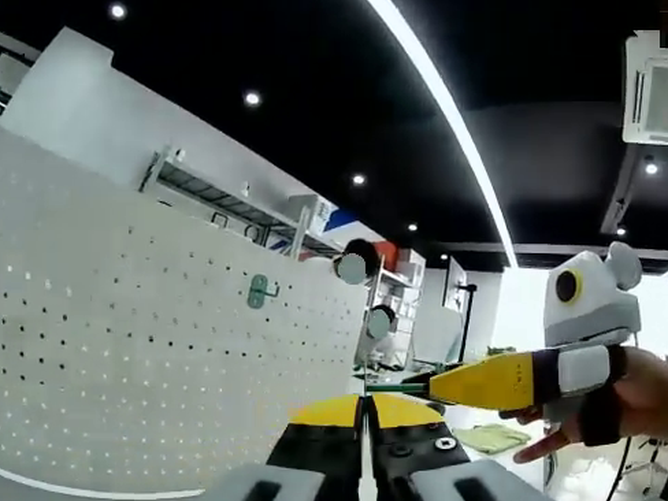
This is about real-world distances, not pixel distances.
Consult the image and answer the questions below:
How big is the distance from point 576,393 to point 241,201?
2.650 meters

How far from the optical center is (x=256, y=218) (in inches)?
115.32

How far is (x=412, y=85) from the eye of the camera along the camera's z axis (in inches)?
83.28

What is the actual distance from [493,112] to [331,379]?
8.561 feet

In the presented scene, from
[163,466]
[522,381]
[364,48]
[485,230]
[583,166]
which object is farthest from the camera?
[485,230]

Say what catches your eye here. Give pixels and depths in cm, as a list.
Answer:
- green hook [260,289]: 36.8 cm
- white pegboard mounting plate [121,334]: 23.1 cm

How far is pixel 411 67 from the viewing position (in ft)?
6.302

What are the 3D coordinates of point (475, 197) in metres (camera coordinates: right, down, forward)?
(1.892, -0.726, 3.523)

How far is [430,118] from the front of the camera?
2.445 metres

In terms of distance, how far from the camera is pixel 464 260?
5.266m

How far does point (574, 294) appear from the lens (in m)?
0.145

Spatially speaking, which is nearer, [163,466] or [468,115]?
[163,466]

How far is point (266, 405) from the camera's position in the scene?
370 millimetres

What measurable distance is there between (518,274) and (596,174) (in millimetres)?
2866

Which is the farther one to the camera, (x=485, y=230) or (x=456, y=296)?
(x=485, y=230)

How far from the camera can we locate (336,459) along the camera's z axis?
2.34 inches

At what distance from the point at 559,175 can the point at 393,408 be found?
358.9 centimetres

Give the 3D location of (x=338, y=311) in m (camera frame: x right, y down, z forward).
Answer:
(0.007, 0.104, 0.487)
